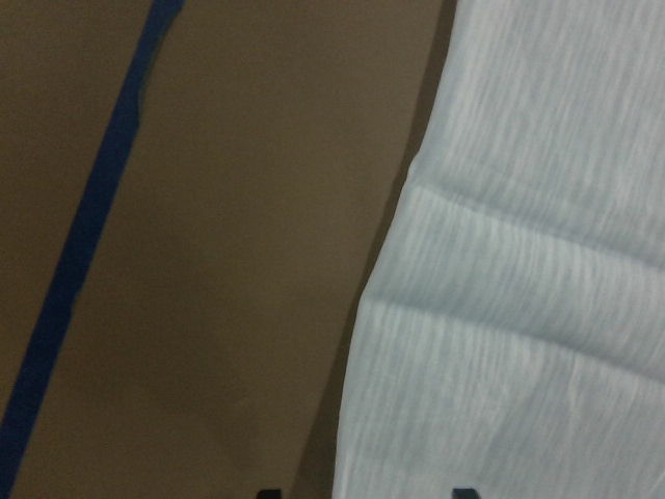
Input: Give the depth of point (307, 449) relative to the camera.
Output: 169 mm
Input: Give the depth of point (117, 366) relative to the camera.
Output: 161 mm
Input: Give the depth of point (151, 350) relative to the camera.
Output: 163 mm
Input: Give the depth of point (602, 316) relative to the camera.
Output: 185 mm
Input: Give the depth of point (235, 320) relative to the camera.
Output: 167 mm
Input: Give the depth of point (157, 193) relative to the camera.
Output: 165 mm
